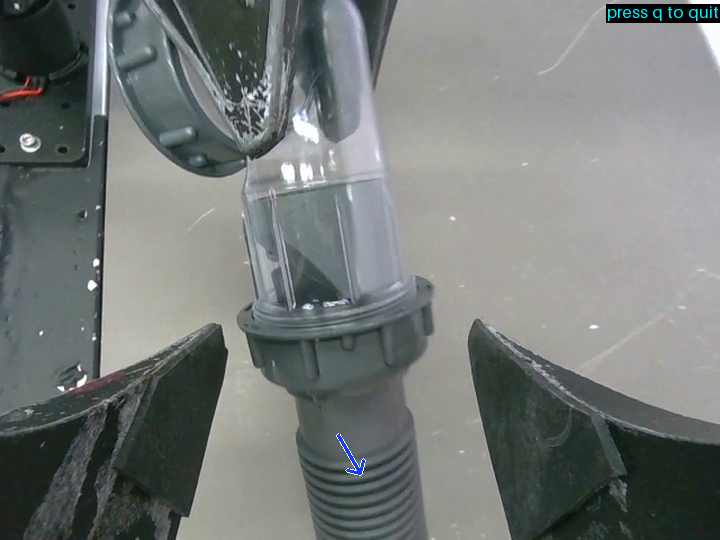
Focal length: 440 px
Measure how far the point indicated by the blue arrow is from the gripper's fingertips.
The point indicated by the blue arrow is 0.046 m away.
